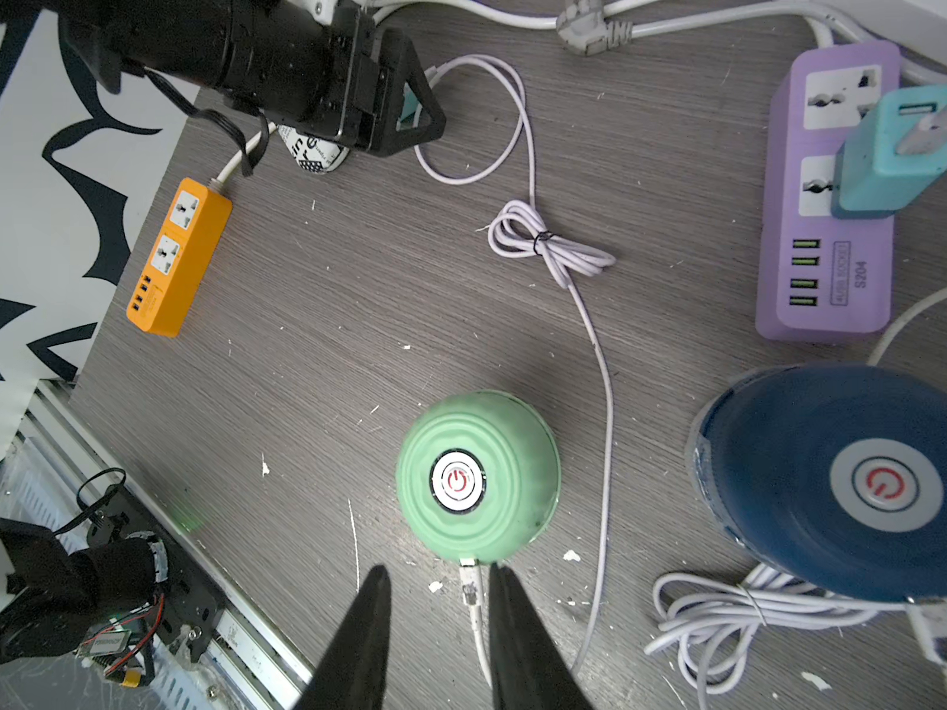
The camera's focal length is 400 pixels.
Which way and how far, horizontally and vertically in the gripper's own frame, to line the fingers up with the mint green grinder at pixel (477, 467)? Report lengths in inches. 0.5 inches to the right, then 1.7 inches down.
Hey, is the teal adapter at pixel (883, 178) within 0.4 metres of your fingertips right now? Yes.
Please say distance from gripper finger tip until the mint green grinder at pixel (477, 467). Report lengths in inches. Approximately 3.9 inches.
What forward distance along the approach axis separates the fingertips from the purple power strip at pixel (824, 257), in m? Approximately 0.159 metres.
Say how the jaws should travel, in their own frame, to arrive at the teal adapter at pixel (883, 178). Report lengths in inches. 7.9 inches to the right, then 3.0 inches up, then 5.5 inches forward.
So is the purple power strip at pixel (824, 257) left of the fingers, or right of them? Right.
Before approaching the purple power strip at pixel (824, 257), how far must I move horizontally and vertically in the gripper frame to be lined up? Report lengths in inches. 8.2 inches to the right, then 1.4 inches up.
